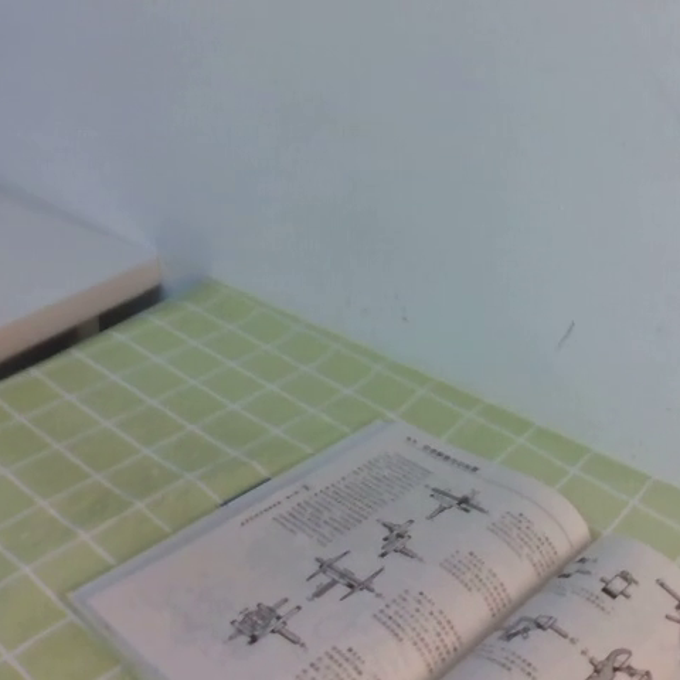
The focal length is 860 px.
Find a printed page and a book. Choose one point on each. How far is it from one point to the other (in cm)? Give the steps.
Printed page: pixel (604, 622), depth ≈ 47.2 cm
Book: pixel (403, 558), depth ≈ 50.2 cm
Difference in the image plane ≈ 11.3 cm
Depth difference = 50.2 − 47.2 = 3.0 cm
Total distance = √(difference in the image plane² + depth difference²) = √(11.3² + 3.0²) = 11.7 cm
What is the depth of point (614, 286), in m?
0.55
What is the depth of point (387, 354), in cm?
69.1
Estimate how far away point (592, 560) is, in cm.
51.5
